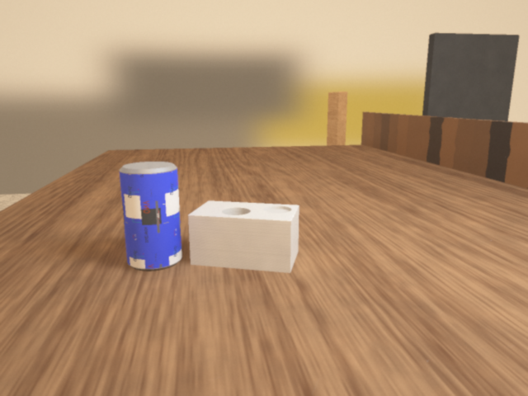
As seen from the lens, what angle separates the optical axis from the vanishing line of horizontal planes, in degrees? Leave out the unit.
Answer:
14
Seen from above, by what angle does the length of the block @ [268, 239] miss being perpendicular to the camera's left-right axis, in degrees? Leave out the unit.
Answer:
78
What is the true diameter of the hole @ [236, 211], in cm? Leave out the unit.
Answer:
3.6
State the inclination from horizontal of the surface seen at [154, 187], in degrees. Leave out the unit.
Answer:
90
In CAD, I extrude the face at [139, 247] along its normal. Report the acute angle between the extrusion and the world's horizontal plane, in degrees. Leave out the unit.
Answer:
0
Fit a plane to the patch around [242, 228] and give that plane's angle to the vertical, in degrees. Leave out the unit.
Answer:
0
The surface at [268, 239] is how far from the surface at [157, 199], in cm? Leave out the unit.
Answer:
13.5
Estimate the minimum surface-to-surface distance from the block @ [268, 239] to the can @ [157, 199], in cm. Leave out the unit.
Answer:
1.4
